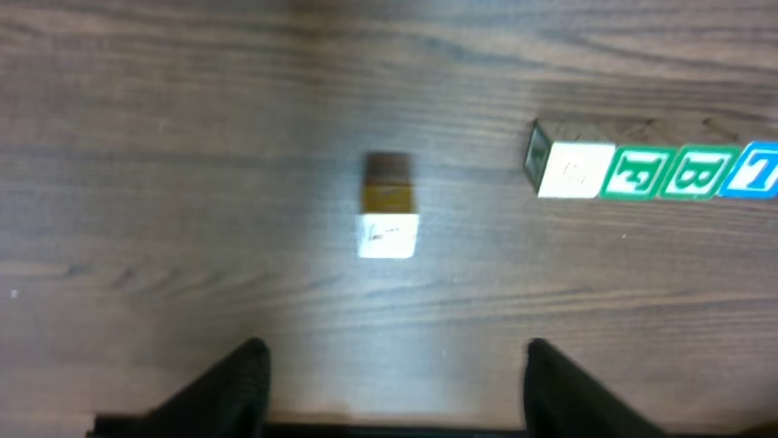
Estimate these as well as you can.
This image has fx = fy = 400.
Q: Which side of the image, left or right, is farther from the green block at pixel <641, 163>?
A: Left
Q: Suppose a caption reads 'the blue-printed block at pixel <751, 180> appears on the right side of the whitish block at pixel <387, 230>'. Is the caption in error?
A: No
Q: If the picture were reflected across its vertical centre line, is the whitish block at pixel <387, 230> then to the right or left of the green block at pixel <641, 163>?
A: Right
